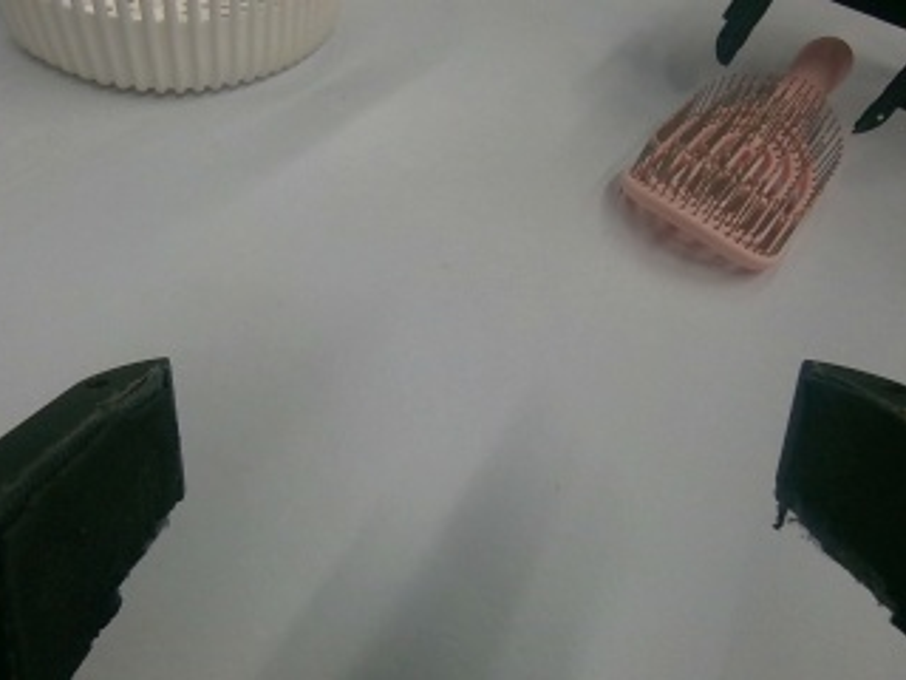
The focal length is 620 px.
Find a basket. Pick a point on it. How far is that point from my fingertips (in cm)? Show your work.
Where the fingertips would meet: at (477, 381), depth ≈ 11.4 cm
Basket: at (151, 46), depth ≈ 22.7 cm
Ahead = object depth − fingertip depth = 22.7 − 11.4 = 11.3 cm
Right of the fingertips ≈ -11.1 cm
Down from the fingertips ≈ -11.6 cm
Total distance = √(ahead² + right² + down²) = √(11.3² + (-11.1)² + (-11.6)²) = 19.6 cm
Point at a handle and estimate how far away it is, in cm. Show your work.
Pixel: (822, 63)
Edges: (802, 51), (845, 72)
Size in pixels = √((845 − 802)² + (72 − 51)²) = 48 px
True size ≈ 2.4 cm
Depth = focal length × true size / size in pixels = 620 × 2.4 / 48 = 31.0 cm
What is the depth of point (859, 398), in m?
0.077
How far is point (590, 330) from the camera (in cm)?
21.4
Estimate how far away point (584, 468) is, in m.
0.179
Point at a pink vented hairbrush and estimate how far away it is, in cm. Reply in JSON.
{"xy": [734, 165], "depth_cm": 27.1}
